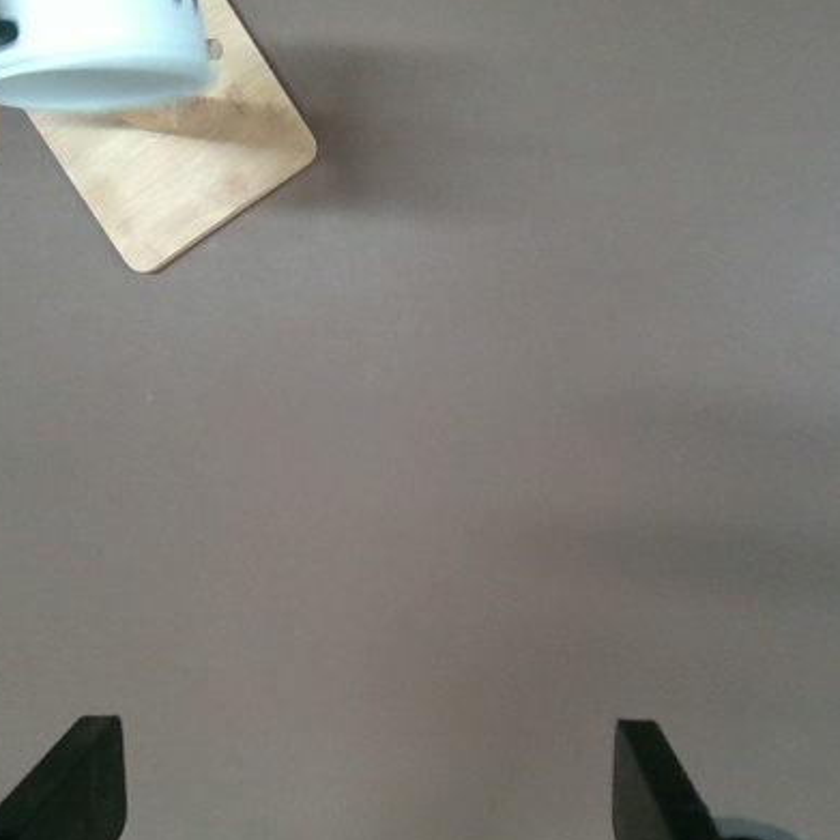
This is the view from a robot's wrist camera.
Question: What is the projected distance from the fingertips to the cup at [78, 16] along the approach direction?
Answer: 13.2 cm

Question: In camera terms, does the TCP go up or down to point at the cup at [78, 16]?
Answer: Up

Question: Is the cup at [78, 16] rightward of where the gripper currently is? Yes or no?
Answer: No

